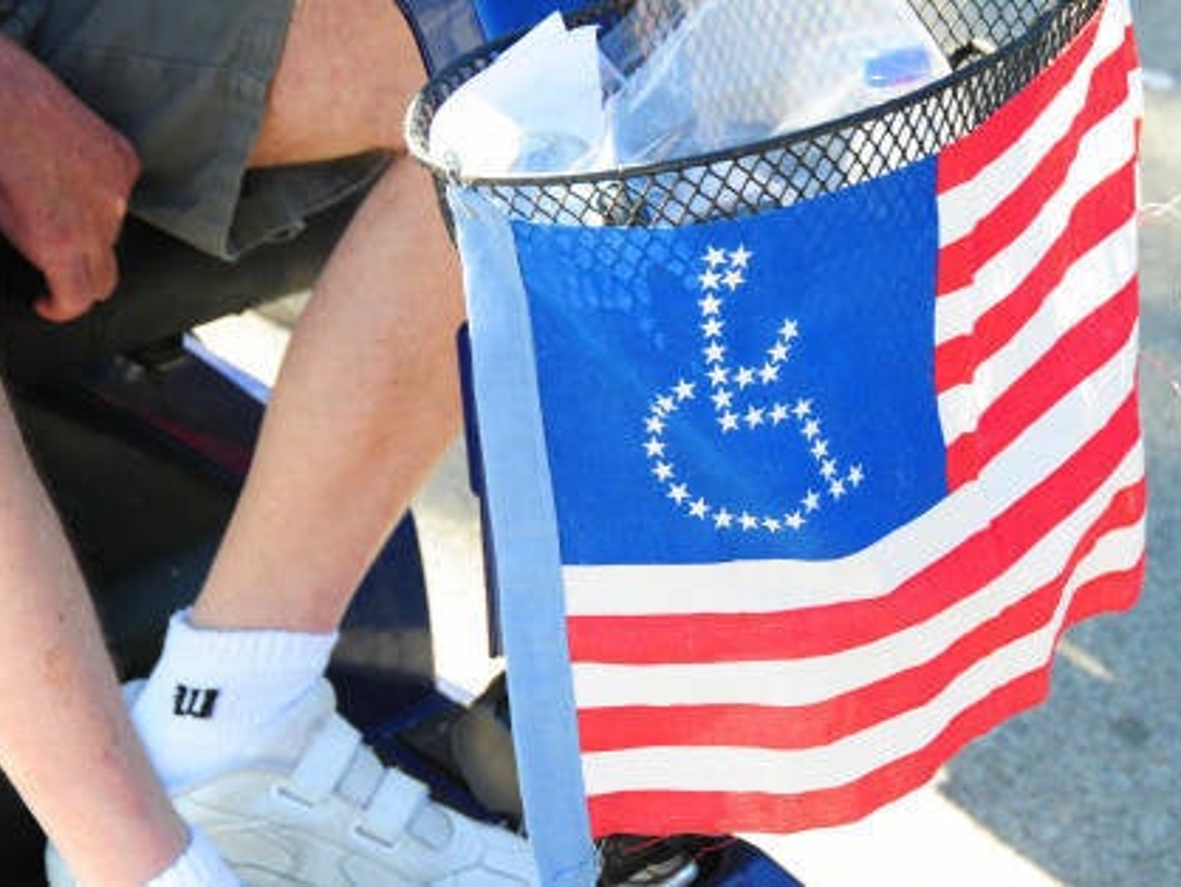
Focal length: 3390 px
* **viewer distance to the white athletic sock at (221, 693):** 1.62 m
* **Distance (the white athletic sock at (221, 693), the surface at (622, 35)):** 0.40 m
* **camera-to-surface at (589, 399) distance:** 1.33 m
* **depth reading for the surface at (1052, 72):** 1.39 m
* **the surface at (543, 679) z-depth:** 1.37 m
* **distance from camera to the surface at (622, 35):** 1.45 m
